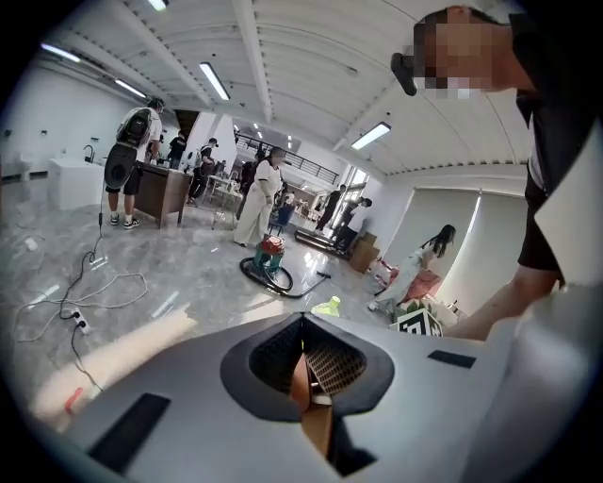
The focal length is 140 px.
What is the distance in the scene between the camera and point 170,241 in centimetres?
135.4

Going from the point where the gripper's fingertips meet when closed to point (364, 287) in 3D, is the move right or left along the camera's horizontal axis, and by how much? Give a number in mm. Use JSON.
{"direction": "right", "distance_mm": 1226}

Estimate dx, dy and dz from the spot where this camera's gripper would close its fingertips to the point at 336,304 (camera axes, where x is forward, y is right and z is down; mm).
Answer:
(346, 116, 151)

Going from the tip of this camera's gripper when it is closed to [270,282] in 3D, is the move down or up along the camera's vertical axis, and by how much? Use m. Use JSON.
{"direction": "down", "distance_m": 0.315}

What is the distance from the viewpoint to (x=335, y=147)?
329.7 cm

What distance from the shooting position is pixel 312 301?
154.6cm

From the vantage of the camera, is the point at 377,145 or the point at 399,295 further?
the point at 377,145

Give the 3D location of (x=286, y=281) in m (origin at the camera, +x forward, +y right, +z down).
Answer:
(1.718, -0.165, 0.462)

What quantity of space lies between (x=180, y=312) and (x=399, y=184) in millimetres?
5005

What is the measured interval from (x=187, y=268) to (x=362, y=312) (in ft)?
6.835

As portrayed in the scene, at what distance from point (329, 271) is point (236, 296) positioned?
1.877 metres

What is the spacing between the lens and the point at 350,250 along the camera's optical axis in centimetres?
415.3

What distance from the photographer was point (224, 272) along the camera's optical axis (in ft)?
4.501

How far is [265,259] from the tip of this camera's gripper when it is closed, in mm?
1420

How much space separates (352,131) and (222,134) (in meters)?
3.962

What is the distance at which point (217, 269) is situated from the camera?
136.0cm

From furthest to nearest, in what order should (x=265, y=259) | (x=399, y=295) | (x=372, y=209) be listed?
(x=372, y=209) > (x=399, y=295) > (x=265, y=259)

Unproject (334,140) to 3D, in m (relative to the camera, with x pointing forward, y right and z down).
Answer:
(3.287, 0.903, -2.793)

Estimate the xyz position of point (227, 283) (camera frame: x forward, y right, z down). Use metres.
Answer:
(1.243, -0.688, 0.373)

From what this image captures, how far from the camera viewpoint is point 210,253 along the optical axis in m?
1.560

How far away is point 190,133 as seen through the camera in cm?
303.2

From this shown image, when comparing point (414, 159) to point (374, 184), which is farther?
point (374, 184)

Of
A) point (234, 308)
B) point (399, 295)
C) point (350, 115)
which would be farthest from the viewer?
point (350, 115)

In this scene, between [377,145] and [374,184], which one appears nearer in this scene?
[377,145]

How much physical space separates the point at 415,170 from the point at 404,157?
0.560m

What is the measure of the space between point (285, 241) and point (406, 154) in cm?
339.6

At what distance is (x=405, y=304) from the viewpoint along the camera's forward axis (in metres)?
1.770
